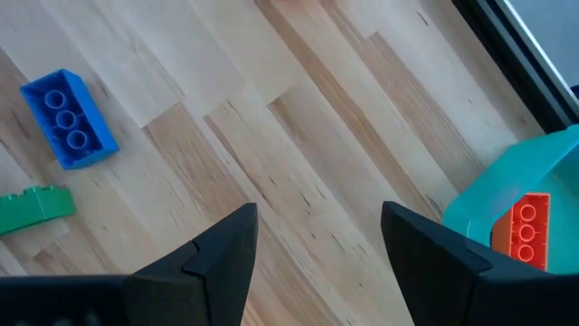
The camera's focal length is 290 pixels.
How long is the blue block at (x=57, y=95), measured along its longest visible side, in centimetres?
Around 6.7 centimetres.

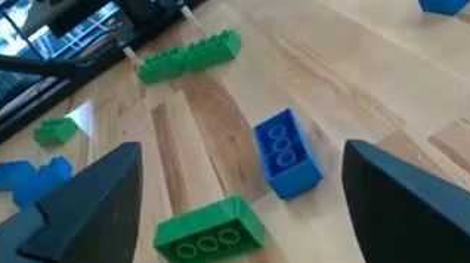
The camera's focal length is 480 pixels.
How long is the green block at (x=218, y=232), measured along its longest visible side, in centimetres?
Around 6.8 centimetres.

